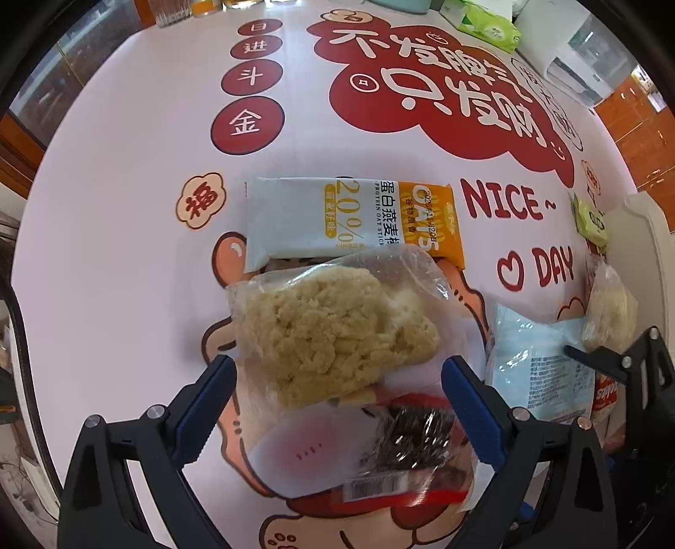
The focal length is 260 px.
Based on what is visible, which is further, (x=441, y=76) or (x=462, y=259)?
(x=441, y=76)

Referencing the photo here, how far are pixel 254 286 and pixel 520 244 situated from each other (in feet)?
0.606

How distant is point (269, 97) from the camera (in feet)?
0.516

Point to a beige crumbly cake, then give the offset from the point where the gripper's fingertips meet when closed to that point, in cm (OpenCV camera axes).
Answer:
(329, 330), offset (-0.2, -1.7, -2.6)

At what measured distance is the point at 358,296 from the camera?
10.8 centimetres

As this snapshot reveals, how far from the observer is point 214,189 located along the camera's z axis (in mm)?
140

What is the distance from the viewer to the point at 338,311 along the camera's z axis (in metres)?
0.106

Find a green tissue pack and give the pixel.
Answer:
(484, 25)

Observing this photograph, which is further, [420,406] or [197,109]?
[197,109]

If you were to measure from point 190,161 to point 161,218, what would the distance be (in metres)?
0.044

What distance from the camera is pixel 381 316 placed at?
10.9 cm

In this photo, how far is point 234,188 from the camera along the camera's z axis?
14.1 cm

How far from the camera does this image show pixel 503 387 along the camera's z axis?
0.111 m

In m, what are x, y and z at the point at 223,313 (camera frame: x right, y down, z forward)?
(-0.060, 0.015, 0.129)

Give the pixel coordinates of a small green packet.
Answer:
[591,220]

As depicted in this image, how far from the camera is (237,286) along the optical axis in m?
0.129

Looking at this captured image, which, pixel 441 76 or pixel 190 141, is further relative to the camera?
pixel 441 76

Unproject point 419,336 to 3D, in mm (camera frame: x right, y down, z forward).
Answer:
(37, 23, 110)

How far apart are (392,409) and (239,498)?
109 millimetres

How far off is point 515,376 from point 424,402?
0.053m
